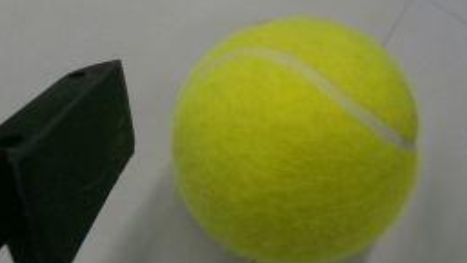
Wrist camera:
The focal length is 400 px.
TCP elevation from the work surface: 38 mm.
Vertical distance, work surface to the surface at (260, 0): 0 mm.
